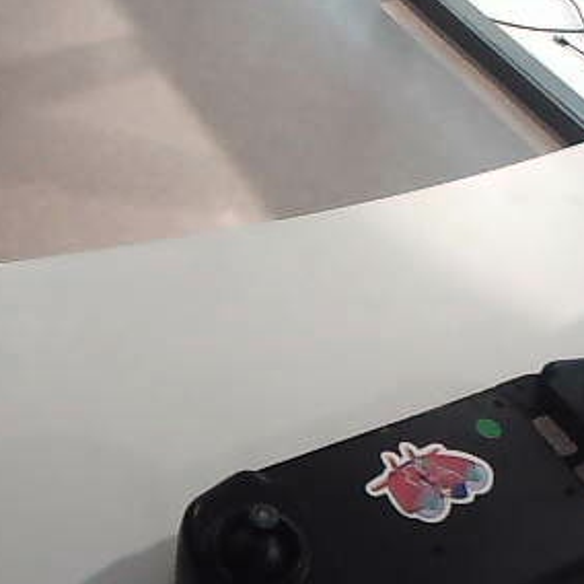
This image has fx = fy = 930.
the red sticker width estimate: 3.7 centimeters
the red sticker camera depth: 35.1 centimeters
